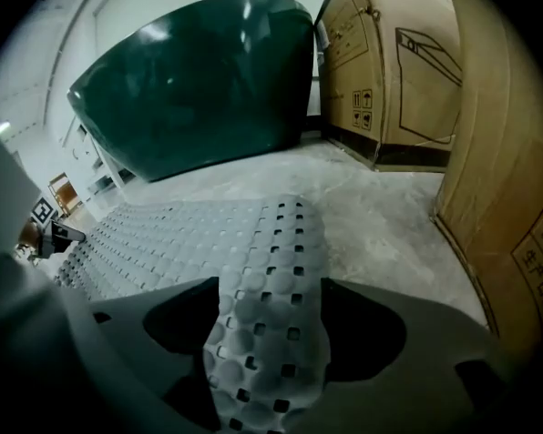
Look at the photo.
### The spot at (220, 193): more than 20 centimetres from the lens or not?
yes

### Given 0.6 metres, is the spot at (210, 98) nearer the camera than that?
yes

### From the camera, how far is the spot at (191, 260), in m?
0.164 metres

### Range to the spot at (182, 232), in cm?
21.0 centimetres

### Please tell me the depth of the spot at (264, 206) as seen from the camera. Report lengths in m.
0.227 metres

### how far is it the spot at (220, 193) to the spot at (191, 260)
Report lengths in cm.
17.3 centimetres

